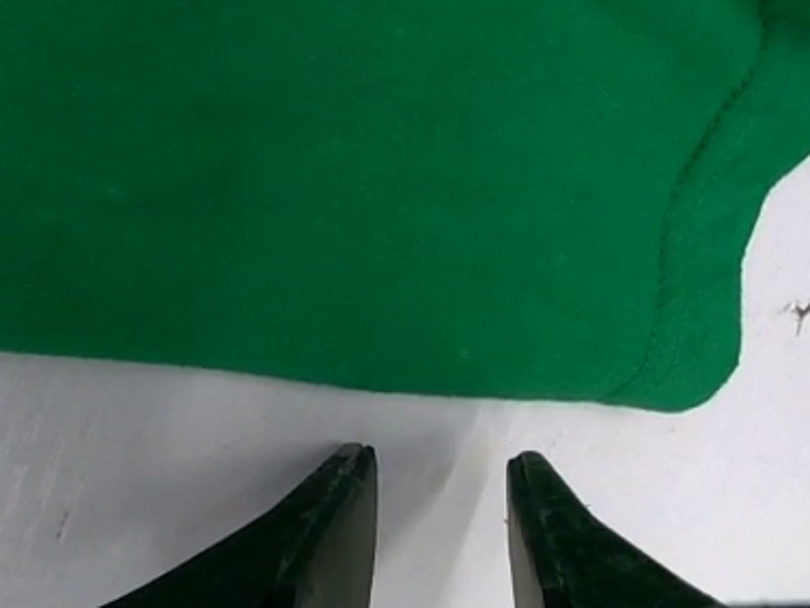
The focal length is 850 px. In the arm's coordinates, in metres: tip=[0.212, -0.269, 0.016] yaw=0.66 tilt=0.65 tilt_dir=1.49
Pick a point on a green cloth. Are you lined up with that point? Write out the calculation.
Green cloth: at (362, 113)
Going straight down, the gripper lands at: (421, 437)
Error right in the picture ≈ -0.008 m
Error up in the picture ≈ 0.060 m
Picture right, in the arm's axes = (cos(yaw), sin(yaw)) = (cos(0.66), sin(0.66)) = (0.790, 0.613)
Picture up, in the arm's axes = (-sin(yaw), cos(yaw)) = (-0.613, 0.790)
Move = error right · picture right + error up · picture up = -0.008 · (0.790, 0.613) + 0.060 · (-0.613, 0.790) = (-0.043, 0.042) m
New position = tip + move = (0.212, -0.269) + (-0.043, 0.042) = (0.169, -0.227) m
Distance to move = √((-0.043)² + 0.042²) = 0.060 m
Lined up (within 0.02 m)? 0.060 ≥ 0.02, so no
